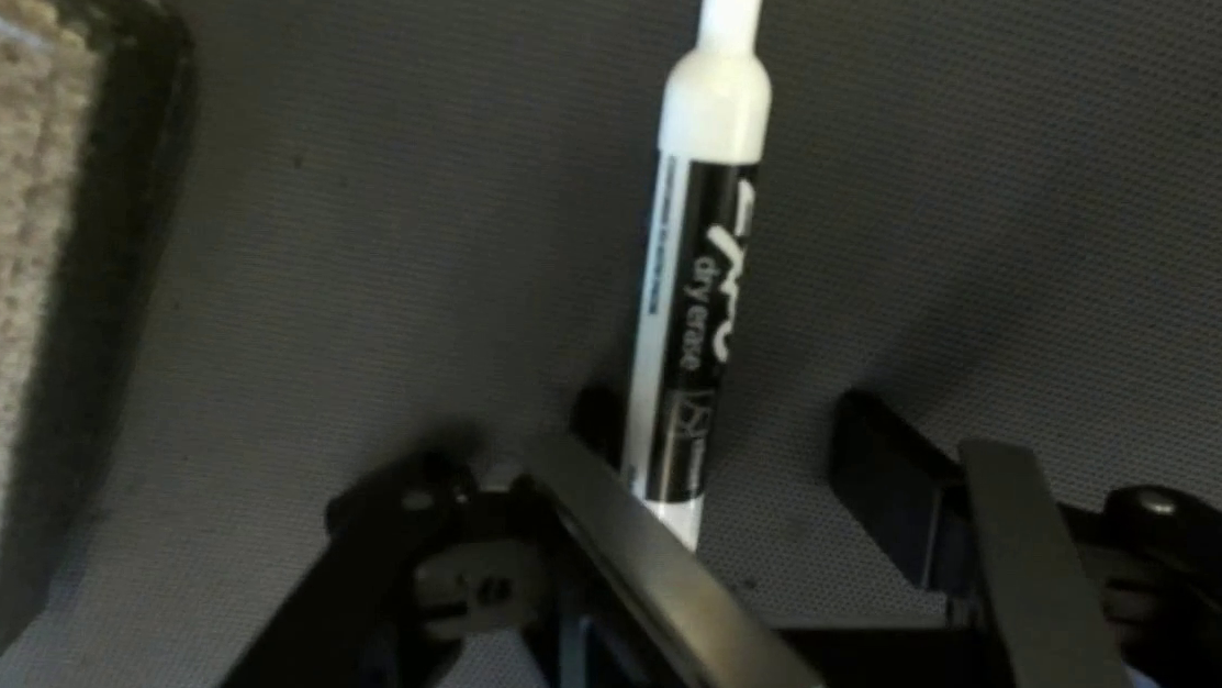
What's the real length of the black label, longest dimension? I need it in m. Number only.
Answer: 0.063
Would you mind estimating how wide the black label is? I need it in m. Number only.
Answer: 0.012
